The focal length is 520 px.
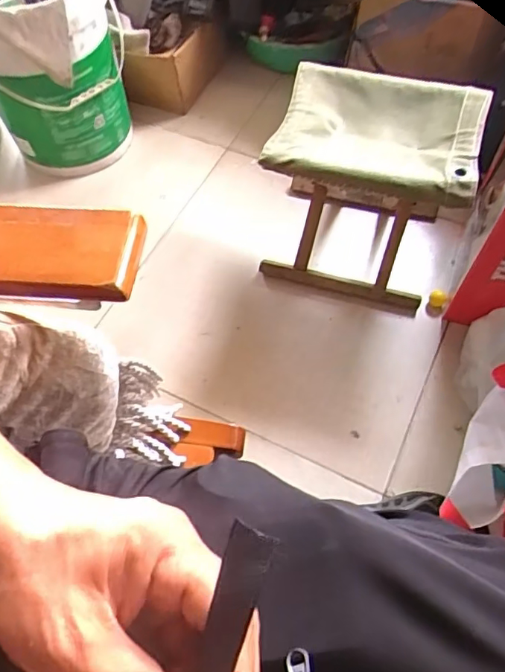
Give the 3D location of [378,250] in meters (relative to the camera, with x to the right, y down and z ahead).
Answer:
(0.258, -0.176, 1.079)

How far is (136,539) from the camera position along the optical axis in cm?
22.8

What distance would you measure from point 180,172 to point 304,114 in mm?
369

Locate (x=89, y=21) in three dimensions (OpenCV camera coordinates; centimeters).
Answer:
(-29.2, -56.4, 94.4)

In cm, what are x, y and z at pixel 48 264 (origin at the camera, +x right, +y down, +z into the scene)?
(-13.7, -4.8, 35.2)

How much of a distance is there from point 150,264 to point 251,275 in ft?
0.659

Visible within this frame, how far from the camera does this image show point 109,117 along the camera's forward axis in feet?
3.817

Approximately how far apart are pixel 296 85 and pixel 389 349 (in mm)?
483

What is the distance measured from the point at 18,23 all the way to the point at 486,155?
825 mm

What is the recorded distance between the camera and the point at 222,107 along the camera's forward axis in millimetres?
1302

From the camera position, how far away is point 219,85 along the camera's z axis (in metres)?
1.297

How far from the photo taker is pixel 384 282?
0.981m

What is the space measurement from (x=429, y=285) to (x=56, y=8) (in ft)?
2.781

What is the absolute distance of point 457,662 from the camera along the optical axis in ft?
0.923

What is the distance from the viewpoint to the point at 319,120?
85.1 centimetres

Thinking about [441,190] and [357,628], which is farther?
[441,190]

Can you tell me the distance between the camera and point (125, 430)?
0.517 m

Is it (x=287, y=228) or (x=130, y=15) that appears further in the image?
(x=130, y=15)

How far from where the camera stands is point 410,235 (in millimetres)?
1101

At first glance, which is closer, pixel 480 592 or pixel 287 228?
pixel 480 592

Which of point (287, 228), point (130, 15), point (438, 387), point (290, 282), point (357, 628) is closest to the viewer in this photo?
point (357, 628)

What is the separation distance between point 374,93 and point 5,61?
631mm

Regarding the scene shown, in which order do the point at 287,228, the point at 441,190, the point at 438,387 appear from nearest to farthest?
the point at 441,190
the point at 438,387
the point at 287,228
